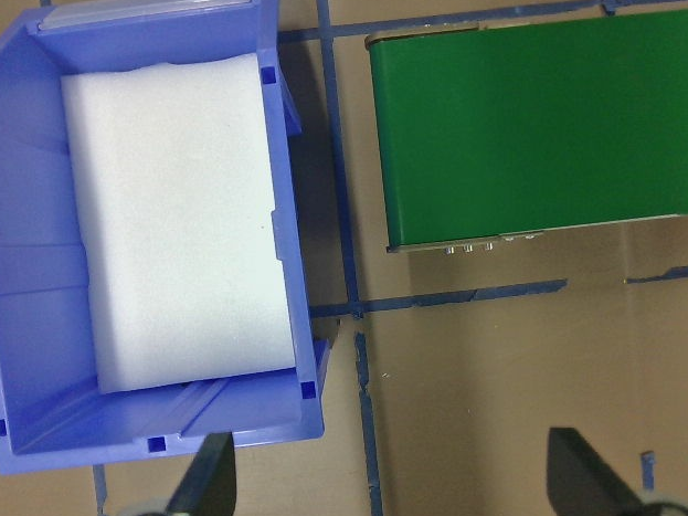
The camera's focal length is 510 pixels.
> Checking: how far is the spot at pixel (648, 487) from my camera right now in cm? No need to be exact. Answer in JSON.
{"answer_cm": 44}
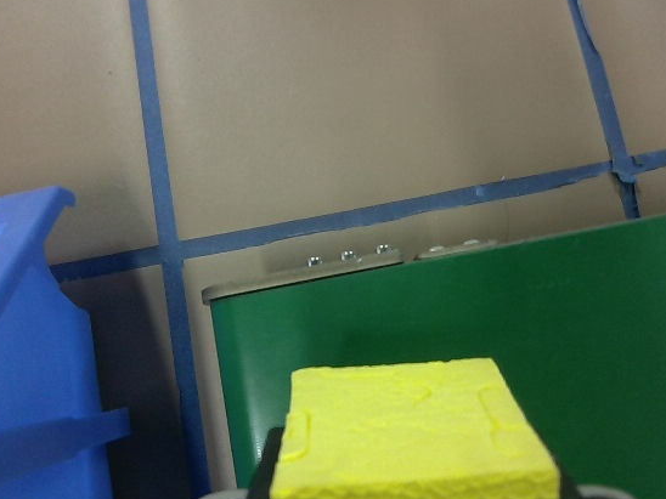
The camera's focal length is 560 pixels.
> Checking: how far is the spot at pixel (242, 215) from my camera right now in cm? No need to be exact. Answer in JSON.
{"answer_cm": 32}
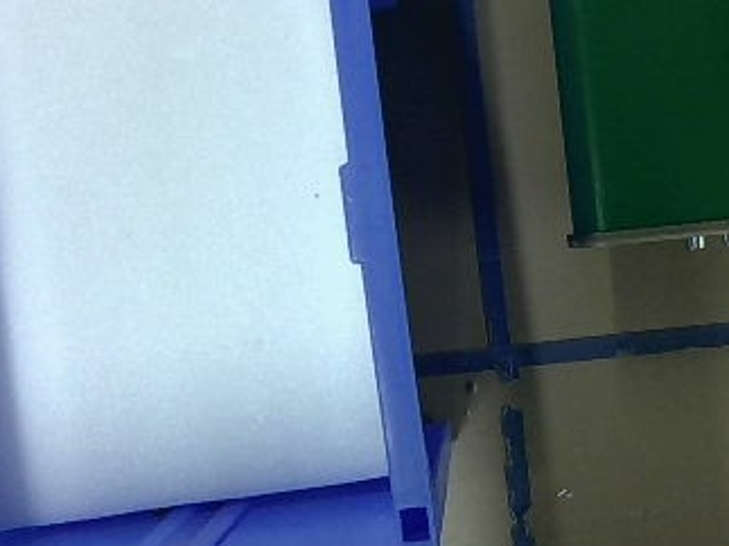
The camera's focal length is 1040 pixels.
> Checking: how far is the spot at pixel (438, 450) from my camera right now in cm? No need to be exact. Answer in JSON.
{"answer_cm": 41}
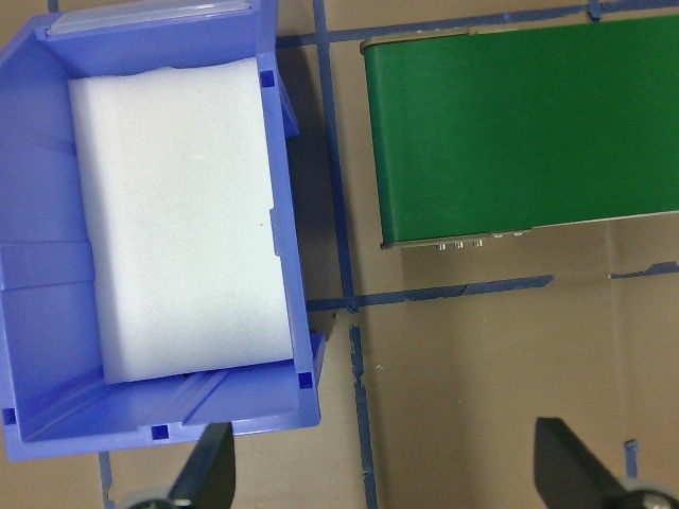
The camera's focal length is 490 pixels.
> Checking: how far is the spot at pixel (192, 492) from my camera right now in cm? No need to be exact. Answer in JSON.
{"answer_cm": 11}
